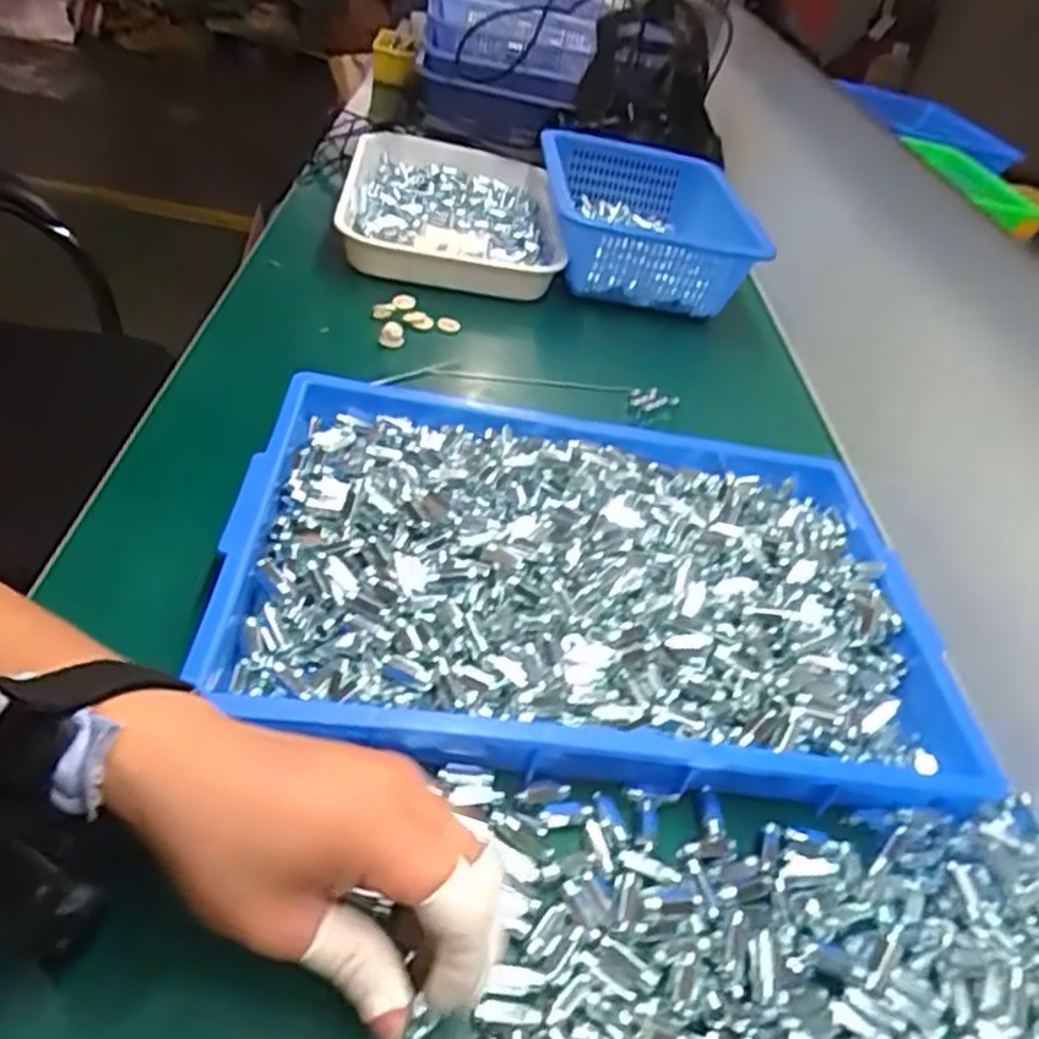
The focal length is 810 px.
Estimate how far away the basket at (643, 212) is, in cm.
93.6
